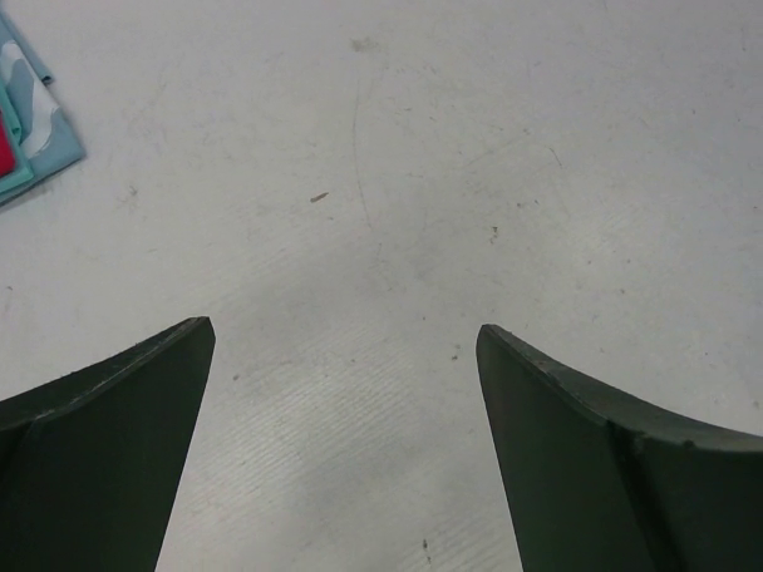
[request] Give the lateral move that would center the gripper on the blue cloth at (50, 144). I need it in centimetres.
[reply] left by 20.4
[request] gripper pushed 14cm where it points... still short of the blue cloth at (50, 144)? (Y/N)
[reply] Y.
